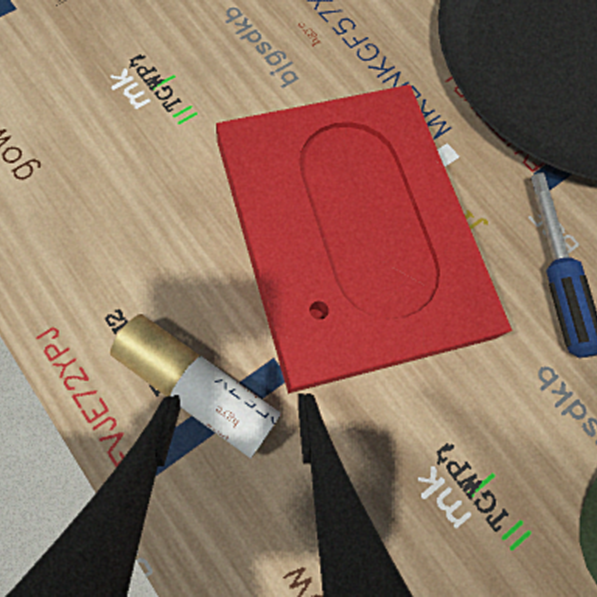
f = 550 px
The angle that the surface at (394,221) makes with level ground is 0 deg.
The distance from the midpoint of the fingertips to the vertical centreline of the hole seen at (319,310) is 6 cm.
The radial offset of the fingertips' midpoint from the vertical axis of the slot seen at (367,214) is 11 cm.
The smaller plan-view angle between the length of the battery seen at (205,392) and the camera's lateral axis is 34 deg.
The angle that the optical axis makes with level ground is 71 deg.
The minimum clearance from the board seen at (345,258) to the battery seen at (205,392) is 1 cm.
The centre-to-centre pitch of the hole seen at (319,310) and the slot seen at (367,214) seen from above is 5 cm.
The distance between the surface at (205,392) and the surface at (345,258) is 8 cm.
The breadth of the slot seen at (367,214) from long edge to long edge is 5 cm.
